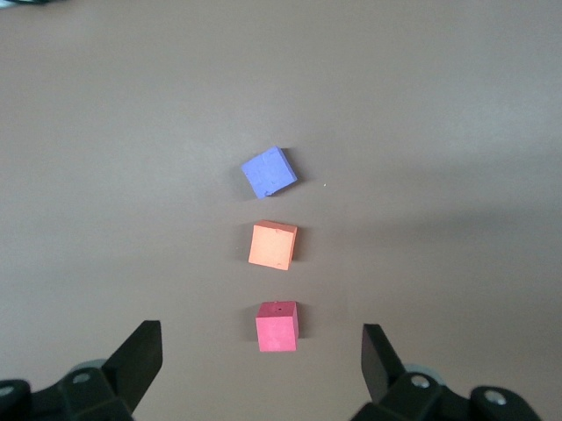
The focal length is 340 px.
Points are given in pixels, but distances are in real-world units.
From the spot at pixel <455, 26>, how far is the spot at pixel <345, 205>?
about 12 inches
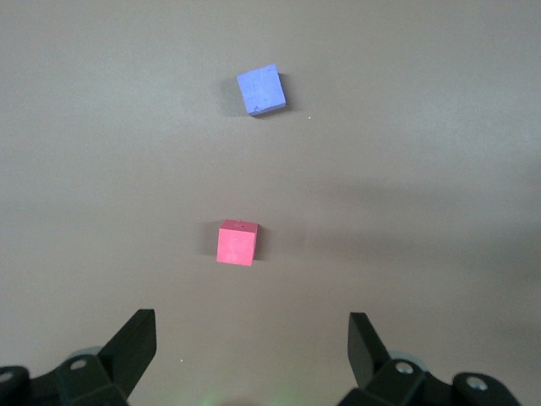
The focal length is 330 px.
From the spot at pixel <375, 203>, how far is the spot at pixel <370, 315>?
about 9 inches
